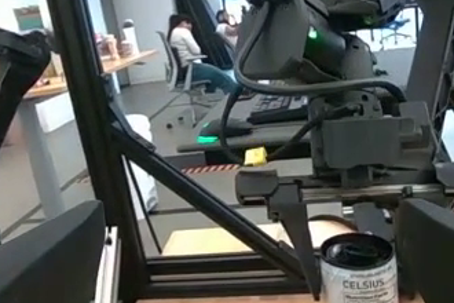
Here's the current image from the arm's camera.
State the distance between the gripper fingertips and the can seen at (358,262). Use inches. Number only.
9.7

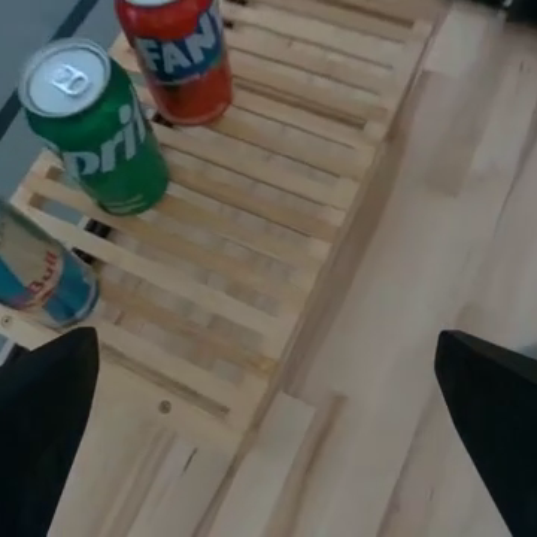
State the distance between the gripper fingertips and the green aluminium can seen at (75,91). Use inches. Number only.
8.7

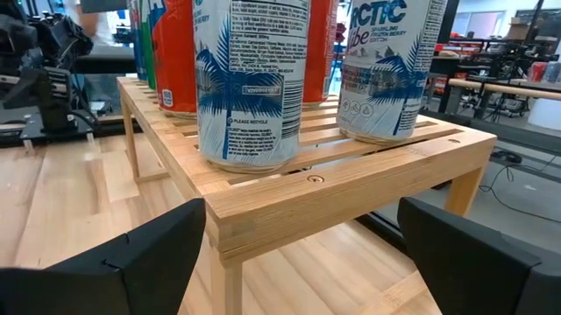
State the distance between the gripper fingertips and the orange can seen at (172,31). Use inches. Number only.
6.6

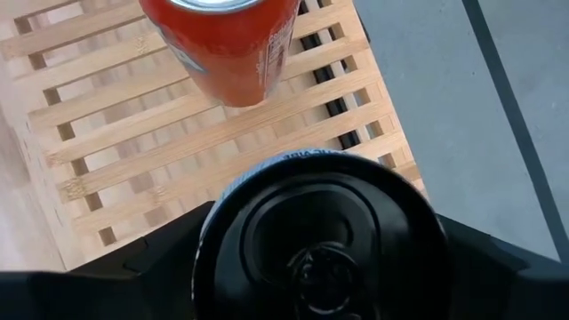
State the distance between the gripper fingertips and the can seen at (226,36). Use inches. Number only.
2.8

